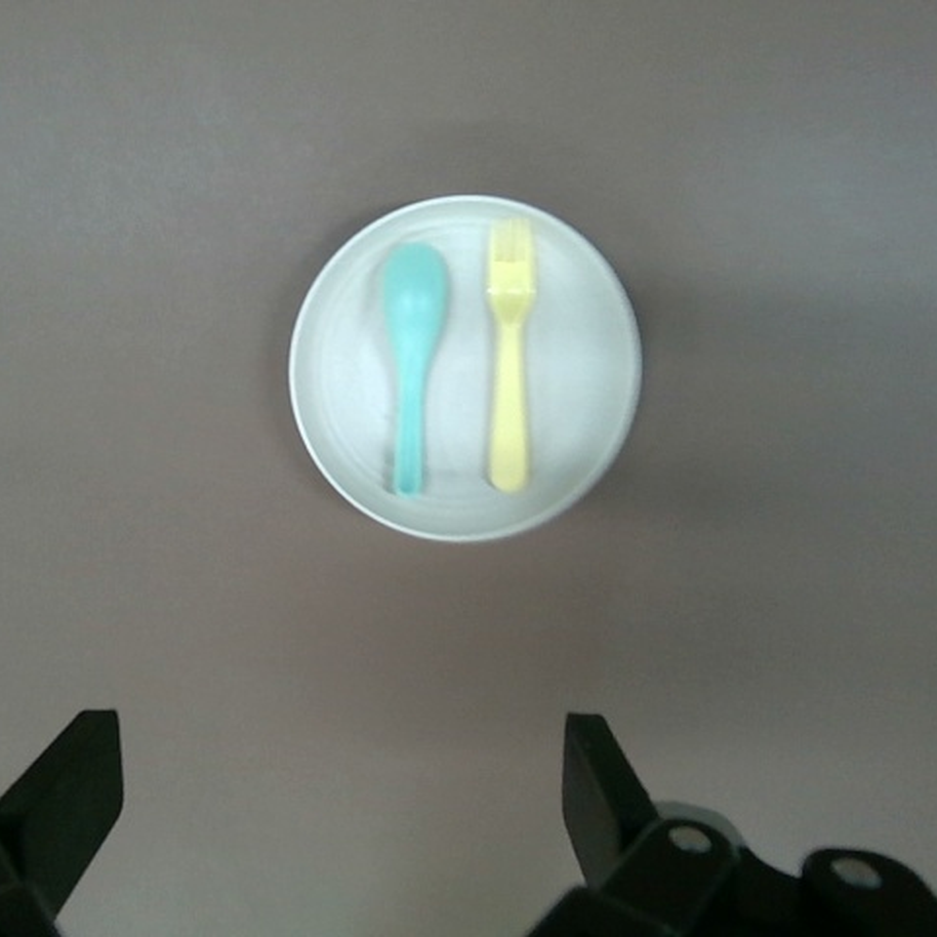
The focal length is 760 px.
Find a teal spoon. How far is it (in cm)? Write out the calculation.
Position in the image: (416, 282)
Opposite edges: (415, 243), (415, 492)
Apparent size = 492 − 243 = 249 px
True size ≈ 14.5 cm
Distance from the camera = focal length × true size ÷ apparent size = 760 × 14.5 ÷ 249 = 44.3 cm
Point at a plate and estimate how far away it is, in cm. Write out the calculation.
Position in the image: (582, 340)
Opposite edges: (289, 368), (639, 368)
Apparent size = 639 − 289 = 350 px
True size ≈ 20.2 cm
Distance from the camera = focal length × true size ÷ apparent size = 760 × 20.2 ÷ 350 = 43.9 cm
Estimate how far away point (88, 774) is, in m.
0.14
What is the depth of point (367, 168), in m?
0.42
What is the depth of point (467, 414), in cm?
45.4
